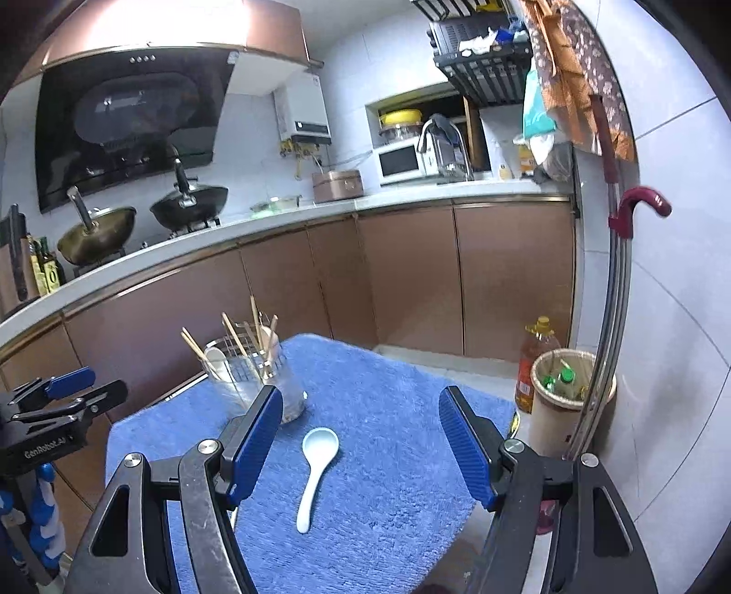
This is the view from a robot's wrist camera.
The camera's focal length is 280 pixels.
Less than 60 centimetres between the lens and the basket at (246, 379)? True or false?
true
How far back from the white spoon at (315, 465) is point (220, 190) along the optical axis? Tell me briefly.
Point (220, 190) is 54.0 centimetres farther back.
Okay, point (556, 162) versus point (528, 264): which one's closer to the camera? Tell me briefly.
The nearer one is point (556, 162).
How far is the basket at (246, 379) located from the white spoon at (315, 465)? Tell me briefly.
I'd say 16.1 centimetres.
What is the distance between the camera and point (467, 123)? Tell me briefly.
Looks like 111.1 centimetres.
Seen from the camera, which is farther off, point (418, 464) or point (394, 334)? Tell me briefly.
Point (394, 334), by depth.
